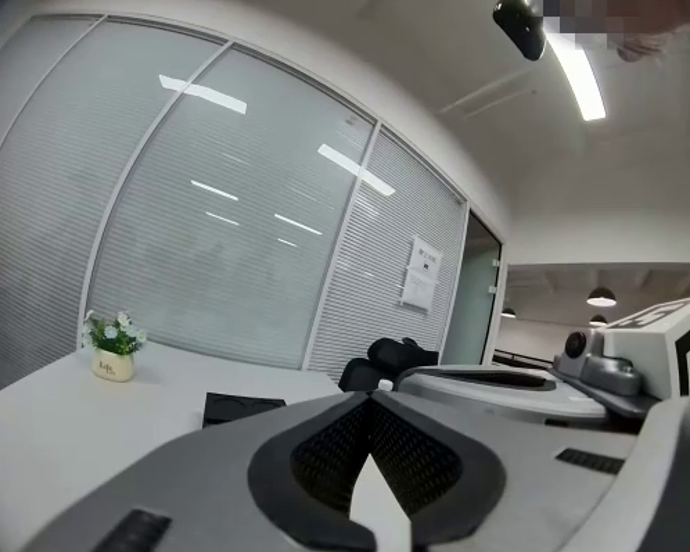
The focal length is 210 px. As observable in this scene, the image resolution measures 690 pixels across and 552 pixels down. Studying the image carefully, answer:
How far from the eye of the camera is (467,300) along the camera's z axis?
2301 millimetres

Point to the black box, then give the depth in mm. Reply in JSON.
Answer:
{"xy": [243, 408], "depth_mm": 423}

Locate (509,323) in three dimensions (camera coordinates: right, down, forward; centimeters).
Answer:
(459.2, 133.0, 475.7)

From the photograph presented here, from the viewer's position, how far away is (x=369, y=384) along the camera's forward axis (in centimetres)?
90.3

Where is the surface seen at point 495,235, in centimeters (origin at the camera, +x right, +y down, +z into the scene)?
(172.8, -49.6, 205.1)

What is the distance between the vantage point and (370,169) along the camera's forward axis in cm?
128.3

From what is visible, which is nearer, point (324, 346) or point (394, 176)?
point (324, 346)

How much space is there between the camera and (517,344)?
4.389m

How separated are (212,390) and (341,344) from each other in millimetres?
717

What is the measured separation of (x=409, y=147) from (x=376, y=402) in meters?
1.758

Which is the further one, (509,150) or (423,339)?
(509,150)

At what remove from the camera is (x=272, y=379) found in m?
0.811

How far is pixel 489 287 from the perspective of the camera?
2126 millimetres

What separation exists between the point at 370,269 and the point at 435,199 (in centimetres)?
89.7

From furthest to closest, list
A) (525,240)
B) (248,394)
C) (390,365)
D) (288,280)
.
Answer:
(525,240) → (288,280) → (390,365) → (248,394)

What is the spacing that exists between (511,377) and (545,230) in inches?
115.20

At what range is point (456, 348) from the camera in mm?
2211

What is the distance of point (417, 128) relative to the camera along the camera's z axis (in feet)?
4.927
